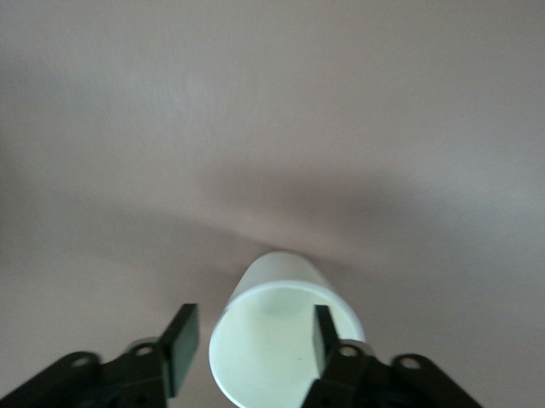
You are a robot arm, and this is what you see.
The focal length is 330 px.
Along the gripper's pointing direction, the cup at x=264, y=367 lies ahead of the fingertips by 0.023 m.
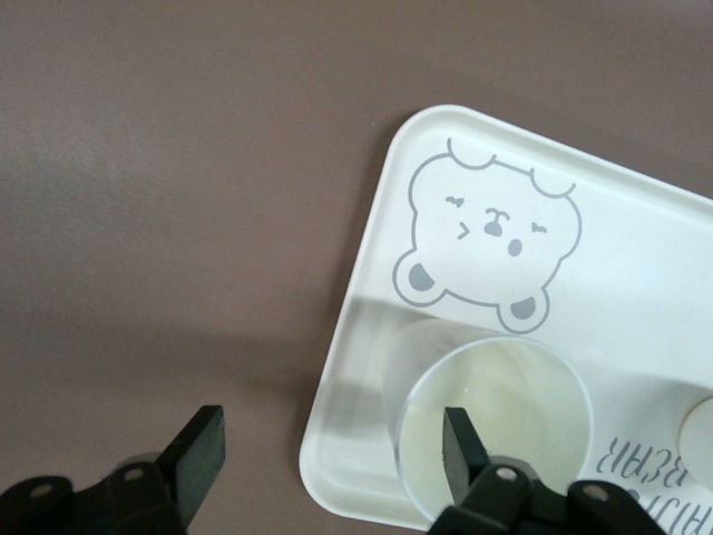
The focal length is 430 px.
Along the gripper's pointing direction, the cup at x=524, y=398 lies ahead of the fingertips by 0.042 m.
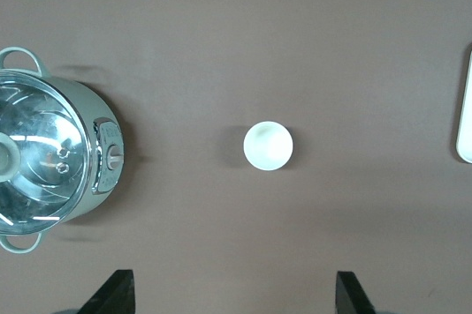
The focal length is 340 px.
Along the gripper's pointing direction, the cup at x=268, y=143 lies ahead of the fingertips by 0.391 m.
